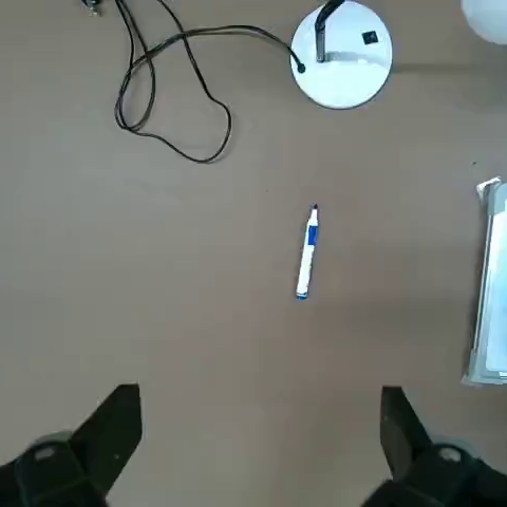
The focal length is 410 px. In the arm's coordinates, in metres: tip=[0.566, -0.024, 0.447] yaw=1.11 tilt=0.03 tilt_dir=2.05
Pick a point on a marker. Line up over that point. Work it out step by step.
Marker: at (312, 224)
Spot straight below the gripper: (278, 262)
Error right in the picture ≈ 0.048 m
Error up in the picture ≈ 0.056 m
Picture right, in the arm's axes = (cos(yaw), sin(yaw)) = (cos(1.11), sin(1.11)) = (0.445, 0.896)
Picture up, in the arm's axes = (-sin(yaw), cos(yaw)) = (-0.896, 0.445)
Move = error right × picture right + error up × picture up = 0.048 × (0.445, 0.896) + 0.056 × (-0.896, 0.445) = (-0.029, 0.068) m
Target = tip + move = (0.566, -0.024) + (-0.029, 0.068) = (0.537, 0.044) m
Distance to move = √((-0.029)² + 0.068²) = 0.074 m
Lined up before the move (within 0.02 m)? 0.074 ≥ 0.02, so no
